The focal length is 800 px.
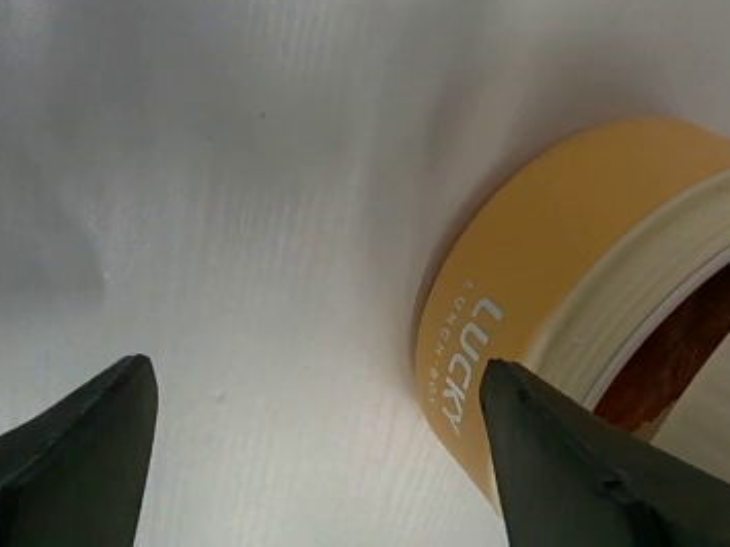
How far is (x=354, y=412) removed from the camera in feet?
0.727

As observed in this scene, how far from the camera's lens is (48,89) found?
13.5 cm

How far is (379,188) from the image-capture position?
18.4 centimetres

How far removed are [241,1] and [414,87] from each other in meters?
0.046

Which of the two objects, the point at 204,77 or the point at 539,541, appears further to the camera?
the point at 204,77

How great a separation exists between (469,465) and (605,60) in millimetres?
108

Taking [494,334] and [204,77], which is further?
[494,334]

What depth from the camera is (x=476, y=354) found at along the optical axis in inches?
7.55

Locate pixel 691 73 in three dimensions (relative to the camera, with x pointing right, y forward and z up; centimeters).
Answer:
(8.9, 22.0, 5.4)

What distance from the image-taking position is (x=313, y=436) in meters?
0.218

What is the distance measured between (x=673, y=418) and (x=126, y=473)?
0.100 meters

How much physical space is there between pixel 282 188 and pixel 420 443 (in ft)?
0.356

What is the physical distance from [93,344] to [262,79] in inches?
2.57

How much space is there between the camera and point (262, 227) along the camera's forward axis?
0.173 meters

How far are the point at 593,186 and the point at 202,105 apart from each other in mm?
87

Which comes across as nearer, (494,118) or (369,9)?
(369,9)

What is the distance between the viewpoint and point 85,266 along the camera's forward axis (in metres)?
0.156

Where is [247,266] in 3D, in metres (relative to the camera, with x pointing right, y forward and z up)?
(-0.026, 0.176, 0.002)

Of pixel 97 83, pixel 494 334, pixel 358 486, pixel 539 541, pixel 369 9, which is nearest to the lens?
pixel 539 541

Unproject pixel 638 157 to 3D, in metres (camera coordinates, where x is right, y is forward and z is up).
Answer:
(0.062, 0.183, 0.026)

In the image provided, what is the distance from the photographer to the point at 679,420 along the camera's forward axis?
0.496 feet

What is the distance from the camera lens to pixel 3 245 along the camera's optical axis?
0.474 ft

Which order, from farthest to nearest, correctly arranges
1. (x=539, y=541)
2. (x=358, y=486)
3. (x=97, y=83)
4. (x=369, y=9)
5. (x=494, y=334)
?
(x=358, y=486), (x=494, y=334), (x=369, y=9), (x=97, y=83), (x=539, y=541)
